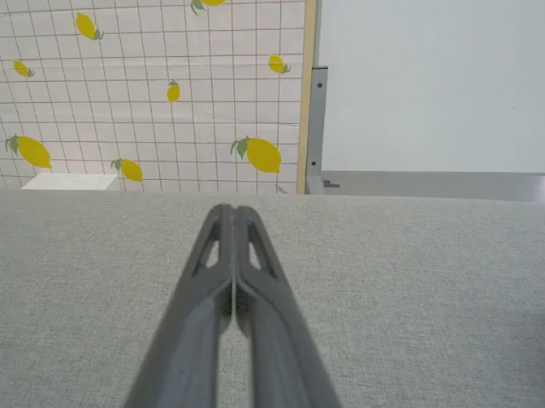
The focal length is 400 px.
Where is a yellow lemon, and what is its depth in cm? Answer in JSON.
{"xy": [263, 153], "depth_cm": 95.4}
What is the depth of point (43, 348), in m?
0.265
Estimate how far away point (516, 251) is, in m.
0.342
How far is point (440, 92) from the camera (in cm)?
100.0
